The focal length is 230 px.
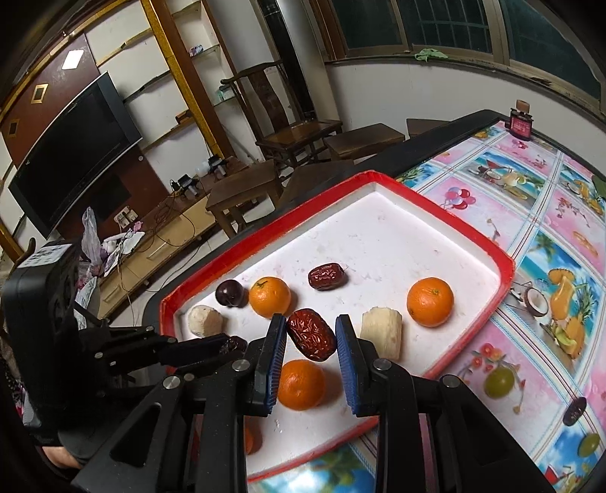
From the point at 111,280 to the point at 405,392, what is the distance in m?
2.083

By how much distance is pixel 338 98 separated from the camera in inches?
64.90

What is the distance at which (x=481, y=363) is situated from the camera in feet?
0.429

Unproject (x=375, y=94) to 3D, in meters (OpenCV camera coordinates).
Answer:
(0.486, -1.216, 1.342)

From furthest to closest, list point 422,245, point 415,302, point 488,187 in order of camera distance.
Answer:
point 488,187
point 422,245
point 415,302

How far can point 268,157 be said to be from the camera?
146.3cm

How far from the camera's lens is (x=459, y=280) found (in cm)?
17.7

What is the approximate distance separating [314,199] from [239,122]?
1801mm

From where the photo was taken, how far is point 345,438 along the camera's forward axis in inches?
4.29

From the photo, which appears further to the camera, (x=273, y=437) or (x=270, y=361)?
(x=273, y=437)

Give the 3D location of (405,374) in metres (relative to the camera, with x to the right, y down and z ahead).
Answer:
(0.034, 0.041, 0.072)

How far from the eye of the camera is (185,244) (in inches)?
60.57

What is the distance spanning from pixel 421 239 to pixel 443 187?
108 millimetres

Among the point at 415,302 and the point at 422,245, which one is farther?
the point at 422,245

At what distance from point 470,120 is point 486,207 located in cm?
35.0

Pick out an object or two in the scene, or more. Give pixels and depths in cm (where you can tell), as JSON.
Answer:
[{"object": "bright fruit-print cloth", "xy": [549, 234]}, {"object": "dark plum", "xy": [229, 292], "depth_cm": 21.3}, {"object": "loose red date", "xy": [326, 277], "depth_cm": 19.9}, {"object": "orange", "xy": [301, 384], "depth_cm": 13.3}]

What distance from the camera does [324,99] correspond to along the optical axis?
5.065 feet

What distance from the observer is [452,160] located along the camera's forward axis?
11.49 inches
